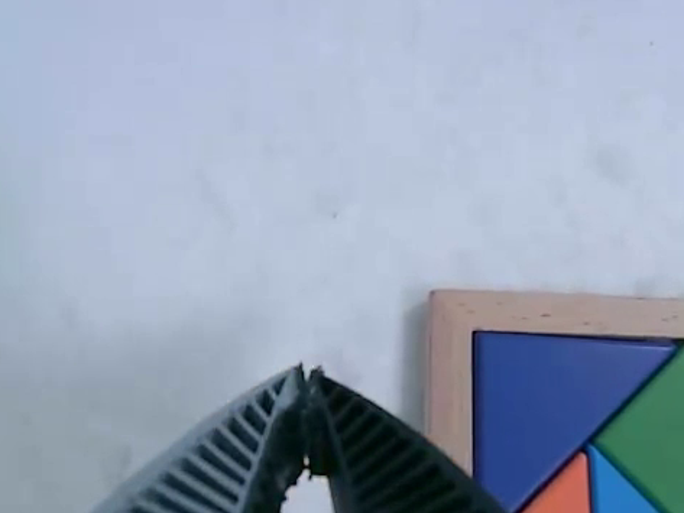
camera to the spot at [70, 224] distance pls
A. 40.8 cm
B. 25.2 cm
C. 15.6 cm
C. 15.6 cm
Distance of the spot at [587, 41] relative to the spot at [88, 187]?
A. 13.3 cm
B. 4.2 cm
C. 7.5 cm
A. 13.3 cm
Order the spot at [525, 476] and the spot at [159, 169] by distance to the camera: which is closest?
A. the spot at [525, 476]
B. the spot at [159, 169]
A. the spot at [525, 476]
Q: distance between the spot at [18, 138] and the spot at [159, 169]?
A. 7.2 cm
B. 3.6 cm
B. 3.6 cm
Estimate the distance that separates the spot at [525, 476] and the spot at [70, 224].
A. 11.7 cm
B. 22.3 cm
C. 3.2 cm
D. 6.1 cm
A. 11.7 cm
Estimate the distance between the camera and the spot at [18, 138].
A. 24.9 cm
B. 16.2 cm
B. 16.2 cm
